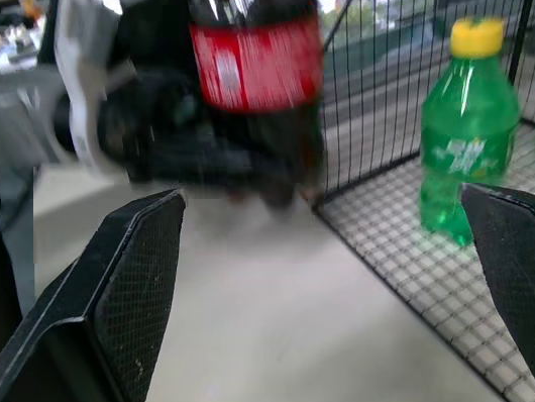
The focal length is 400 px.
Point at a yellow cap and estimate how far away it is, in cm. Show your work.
Pixel: (476, 38)
Opposite edges: (450, 37), (503, 37)
Span in the image = 503 - 450 = 53 px
Actual span ≈ 3.1 cm
Depth = focal length * actual span / span in the image = 400 * 3.1 / 53 = 23.4 cm
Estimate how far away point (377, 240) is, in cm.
31.4
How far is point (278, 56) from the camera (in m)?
0.185
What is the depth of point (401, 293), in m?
0.269
